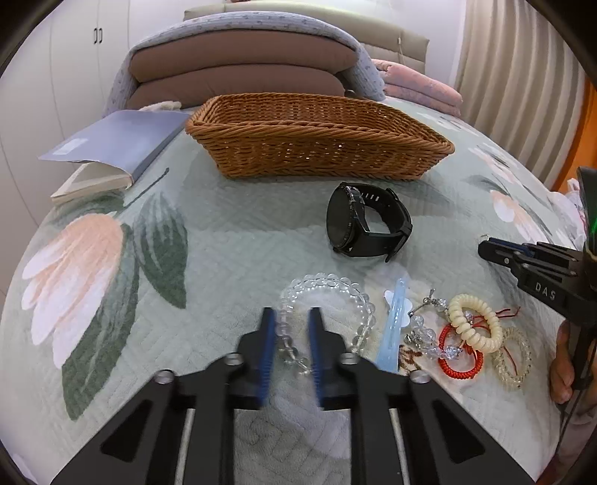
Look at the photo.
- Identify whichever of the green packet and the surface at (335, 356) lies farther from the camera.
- not in this picture
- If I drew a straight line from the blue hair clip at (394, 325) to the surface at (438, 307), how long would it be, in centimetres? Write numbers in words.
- five centimetres
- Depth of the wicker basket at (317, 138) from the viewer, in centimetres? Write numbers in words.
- seventeen centimetres
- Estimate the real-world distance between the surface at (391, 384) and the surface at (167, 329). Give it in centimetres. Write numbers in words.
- twelve centimetres
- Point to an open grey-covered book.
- (112, 146)
